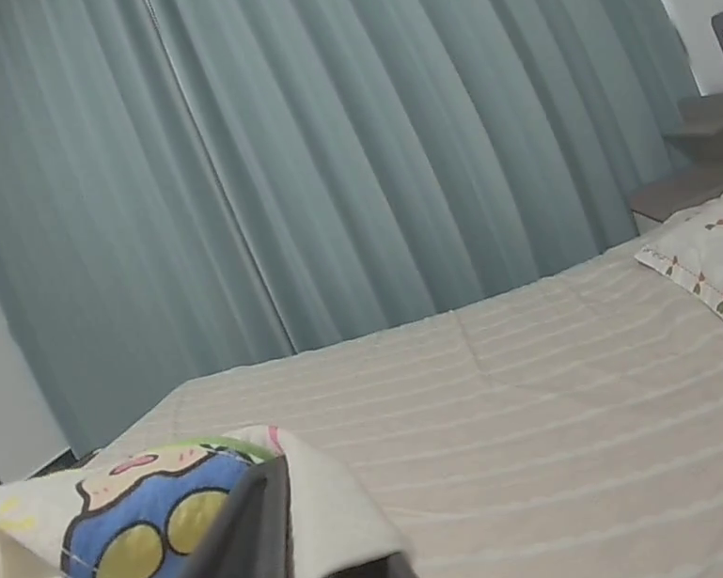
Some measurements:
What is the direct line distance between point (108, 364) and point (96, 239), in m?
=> About 0.63 m.
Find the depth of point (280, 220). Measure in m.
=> About 1.74 m.
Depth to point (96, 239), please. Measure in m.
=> About 1.96 m.
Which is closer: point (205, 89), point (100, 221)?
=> Point (205, 89).
